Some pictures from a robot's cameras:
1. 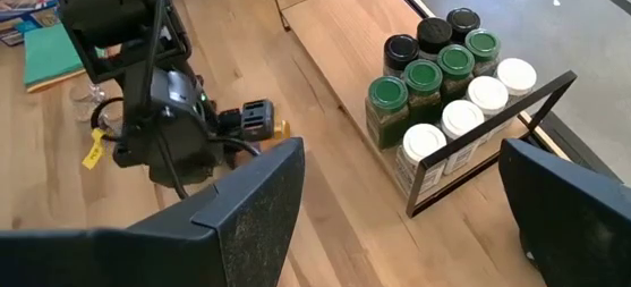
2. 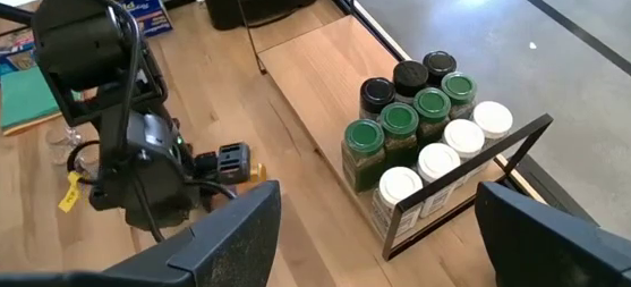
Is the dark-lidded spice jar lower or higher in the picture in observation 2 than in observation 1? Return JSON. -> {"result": "lower"}
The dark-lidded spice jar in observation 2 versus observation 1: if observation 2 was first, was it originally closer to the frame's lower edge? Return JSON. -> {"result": "yes"}
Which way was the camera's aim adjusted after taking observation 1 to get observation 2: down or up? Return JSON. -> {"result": "up"}
